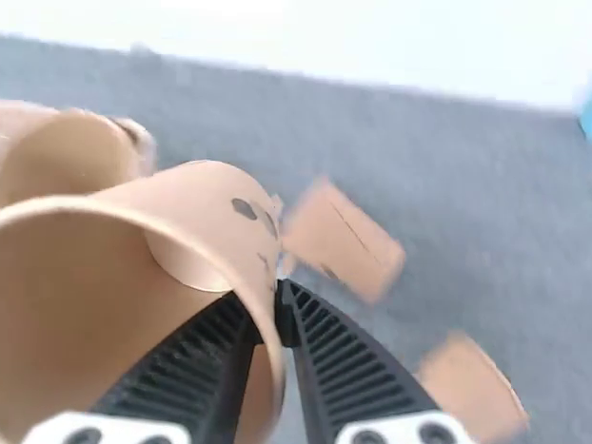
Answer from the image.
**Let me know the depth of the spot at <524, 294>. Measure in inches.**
15.0 inches

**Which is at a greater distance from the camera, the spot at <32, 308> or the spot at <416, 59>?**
The spot at <416, 59>

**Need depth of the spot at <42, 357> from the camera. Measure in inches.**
5.0 inches

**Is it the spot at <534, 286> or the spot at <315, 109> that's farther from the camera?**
The spot at <315, 109>

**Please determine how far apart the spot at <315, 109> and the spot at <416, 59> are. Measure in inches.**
4.6 inches

